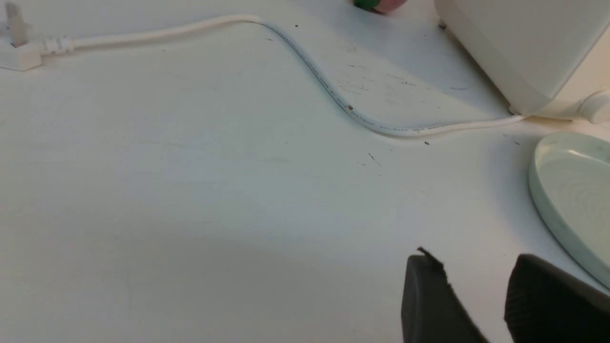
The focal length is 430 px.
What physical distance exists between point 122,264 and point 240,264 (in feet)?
0.185

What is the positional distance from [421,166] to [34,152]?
25.2 cm

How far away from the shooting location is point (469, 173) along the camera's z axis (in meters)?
0.339

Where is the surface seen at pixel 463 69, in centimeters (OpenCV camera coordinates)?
(16.8, -11.5, 46.5)

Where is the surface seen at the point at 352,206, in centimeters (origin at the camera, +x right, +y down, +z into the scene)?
(2.9, 1.9, 27.6)

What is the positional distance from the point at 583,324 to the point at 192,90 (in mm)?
276

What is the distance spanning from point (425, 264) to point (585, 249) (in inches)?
9.68

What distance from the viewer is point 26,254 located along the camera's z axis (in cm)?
19.5

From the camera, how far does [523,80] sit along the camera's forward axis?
39.7cm

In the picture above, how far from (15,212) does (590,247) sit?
34.5 cm

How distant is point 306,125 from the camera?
1.047 feet

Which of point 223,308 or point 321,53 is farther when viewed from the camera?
point 321,53

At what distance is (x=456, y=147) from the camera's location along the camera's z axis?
359 millimetres

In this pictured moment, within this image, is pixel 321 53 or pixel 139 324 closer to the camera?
pixel 139 324

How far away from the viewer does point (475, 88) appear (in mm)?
443

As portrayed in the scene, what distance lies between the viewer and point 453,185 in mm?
323

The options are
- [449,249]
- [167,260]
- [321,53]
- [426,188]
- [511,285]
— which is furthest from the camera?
[321,53]

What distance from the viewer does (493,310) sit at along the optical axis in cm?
25.2

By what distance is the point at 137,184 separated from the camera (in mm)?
238

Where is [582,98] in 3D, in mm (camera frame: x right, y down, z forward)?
(247, -71, 388)

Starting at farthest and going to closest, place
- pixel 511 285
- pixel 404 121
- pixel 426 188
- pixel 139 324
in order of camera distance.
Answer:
pixel 404 121 > pixel 426 188 > pixel 139 324 > pixel 511 285

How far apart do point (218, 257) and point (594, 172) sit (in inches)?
14.09

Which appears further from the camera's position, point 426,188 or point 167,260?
point 426,188
